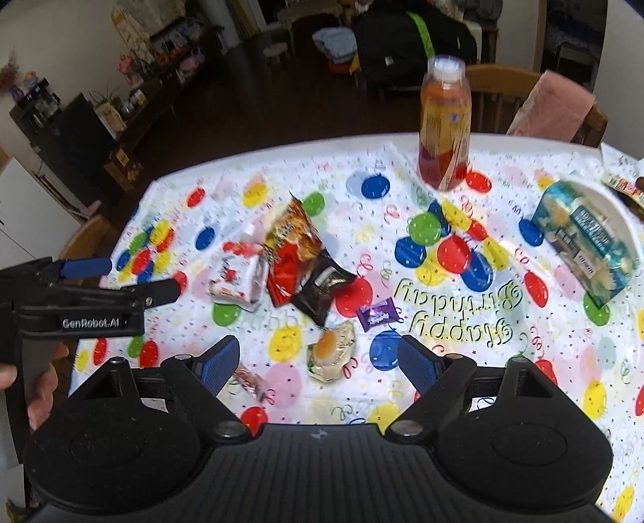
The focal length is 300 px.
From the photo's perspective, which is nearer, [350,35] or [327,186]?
[327,186]

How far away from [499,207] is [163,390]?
42.3 centimetres

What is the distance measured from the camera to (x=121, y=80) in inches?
80.86

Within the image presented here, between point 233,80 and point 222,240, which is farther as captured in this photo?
point 233,80

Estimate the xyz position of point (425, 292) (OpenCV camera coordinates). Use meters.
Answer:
(0.120, 0.027, 0.324)

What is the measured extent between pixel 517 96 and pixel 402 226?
580 mm

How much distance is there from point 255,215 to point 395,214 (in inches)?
8.18

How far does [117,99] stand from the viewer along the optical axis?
6.749ft

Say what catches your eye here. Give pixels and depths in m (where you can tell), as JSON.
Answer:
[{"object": "white tray", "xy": [621, 225]}, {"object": "desk", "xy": [462, 200], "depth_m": 0.376}, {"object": "dark packet", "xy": [322, 288], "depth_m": 0.324}, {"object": "juice bottle", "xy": [444, 124], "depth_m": 0.301}, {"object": "small striped candy", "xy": [250, 380], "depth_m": 0.319}, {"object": "blue box", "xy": [585, 250]}]

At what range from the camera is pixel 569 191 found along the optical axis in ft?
0.848

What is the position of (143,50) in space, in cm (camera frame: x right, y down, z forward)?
(-183.0, -227.1, 210.4)

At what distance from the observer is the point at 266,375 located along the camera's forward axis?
1.054 feet

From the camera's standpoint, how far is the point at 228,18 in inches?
121.55

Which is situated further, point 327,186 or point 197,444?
point 327,186

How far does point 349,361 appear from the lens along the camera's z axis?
30.9 cm

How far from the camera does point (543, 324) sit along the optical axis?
0.263 m

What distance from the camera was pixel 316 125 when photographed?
1733mm

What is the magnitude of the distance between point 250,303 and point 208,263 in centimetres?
11.9
